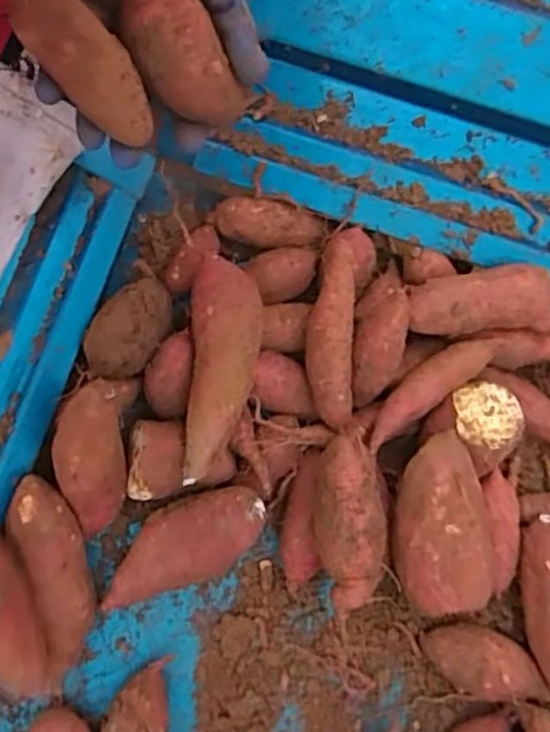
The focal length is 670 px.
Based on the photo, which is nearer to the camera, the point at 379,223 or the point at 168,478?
the point at 168,478

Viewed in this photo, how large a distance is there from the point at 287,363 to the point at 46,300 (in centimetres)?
19.2

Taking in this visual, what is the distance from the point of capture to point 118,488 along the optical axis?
494mm

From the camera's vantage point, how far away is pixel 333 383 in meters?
0.493

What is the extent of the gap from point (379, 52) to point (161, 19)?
22.2 centimetres

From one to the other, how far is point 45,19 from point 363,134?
287mm

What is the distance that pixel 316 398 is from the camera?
1.653 feet

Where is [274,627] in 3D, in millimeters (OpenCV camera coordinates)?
(-3, 197, 525)

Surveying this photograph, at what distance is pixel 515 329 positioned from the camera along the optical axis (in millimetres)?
534

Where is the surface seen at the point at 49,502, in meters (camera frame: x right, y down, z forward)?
(-0.161, 0.097, 0.464)

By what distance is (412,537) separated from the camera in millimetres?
482

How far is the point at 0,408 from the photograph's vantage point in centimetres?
47.4

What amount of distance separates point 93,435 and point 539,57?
0.435 m

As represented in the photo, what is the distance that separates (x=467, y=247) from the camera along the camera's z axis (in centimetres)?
54.4

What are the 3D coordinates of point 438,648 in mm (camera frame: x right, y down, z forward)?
(114, 202, 518)

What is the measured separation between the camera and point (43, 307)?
490mm

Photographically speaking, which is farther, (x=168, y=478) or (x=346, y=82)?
(x=346, y=82)

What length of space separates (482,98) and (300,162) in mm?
147

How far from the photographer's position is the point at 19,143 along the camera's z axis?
1.488 feet

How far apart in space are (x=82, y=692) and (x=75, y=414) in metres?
0.229
